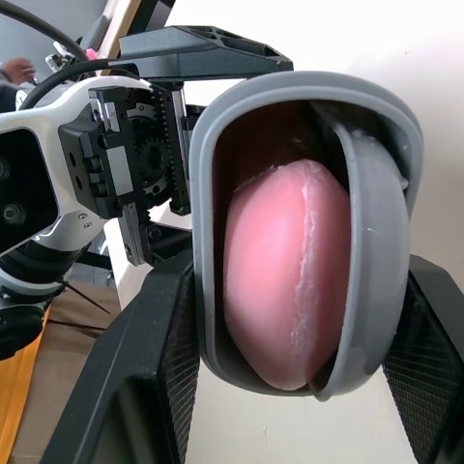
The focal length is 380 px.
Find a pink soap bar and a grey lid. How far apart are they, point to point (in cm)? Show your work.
Pink soap bar: at (284, 271), depth ≈ 6.0 cm
Grey lid: at (377, 261), depth ≈ 5.9 cm
Gap across the image ≈ 1.4 cm
Depth gap = 6.0 − 5.9 = 0.1 cm
Total distance = √(gap across the image² + depth gap²) = √(1.4² + 0.1²) = 1.4 cm
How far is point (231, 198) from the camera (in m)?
0.08
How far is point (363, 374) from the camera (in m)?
0.07
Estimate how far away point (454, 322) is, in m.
0.06
